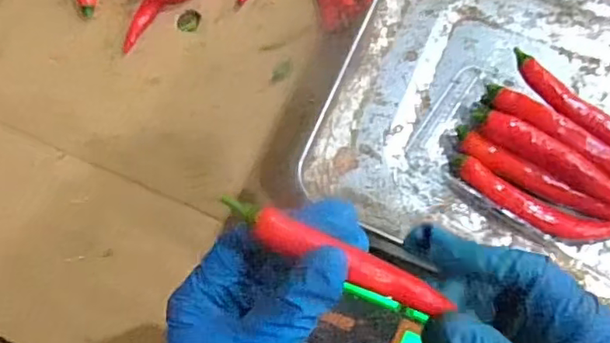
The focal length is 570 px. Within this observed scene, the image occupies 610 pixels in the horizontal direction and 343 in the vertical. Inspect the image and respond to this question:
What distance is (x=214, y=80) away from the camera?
507 millimetres

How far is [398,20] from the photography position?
0.414 meters

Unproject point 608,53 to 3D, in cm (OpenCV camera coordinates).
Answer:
(21.8, -8.5, 41.2)

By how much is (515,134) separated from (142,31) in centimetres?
33.6

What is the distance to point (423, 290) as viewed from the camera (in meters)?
0.257

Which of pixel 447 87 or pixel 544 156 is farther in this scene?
pixel 447 87

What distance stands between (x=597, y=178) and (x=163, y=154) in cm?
32.9

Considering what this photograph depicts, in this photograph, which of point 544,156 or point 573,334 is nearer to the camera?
point 573,334

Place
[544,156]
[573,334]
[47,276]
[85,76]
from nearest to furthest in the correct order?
[573,334]
[544,156]
[47,276]
[85,76]

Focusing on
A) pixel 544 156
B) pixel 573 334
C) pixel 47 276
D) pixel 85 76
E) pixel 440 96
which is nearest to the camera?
pixel 573 334

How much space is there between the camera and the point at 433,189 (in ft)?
1.235

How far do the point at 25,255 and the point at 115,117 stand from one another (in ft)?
0.437

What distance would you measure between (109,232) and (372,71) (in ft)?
0.813

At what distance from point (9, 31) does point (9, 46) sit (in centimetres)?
1.5

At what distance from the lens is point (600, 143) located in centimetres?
35.6

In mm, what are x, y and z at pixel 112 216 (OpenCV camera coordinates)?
(-158, 37, 466)

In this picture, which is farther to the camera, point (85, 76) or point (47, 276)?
point (85, 76)

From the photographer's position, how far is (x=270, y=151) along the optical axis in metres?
0.490

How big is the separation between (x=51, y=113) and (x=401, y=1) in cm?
30.5

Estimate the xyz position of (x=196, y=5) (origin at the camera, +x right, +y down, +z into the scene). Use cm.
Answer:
(-10.1, -15.3, 52.5)

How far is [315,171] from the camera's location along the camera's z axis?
0.373 metres

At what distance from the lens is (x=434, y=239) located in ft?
0.872

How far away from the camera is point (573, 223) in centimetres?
36.3
